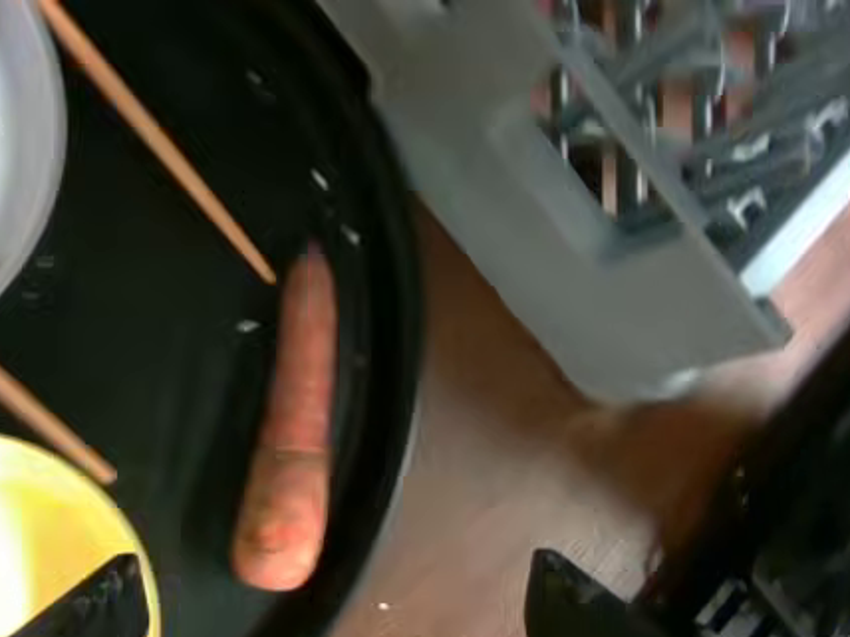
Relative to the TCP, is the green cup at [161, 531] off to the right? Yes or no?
Not visible
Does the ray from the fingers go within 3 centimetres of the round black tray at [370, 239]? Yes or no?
Yes
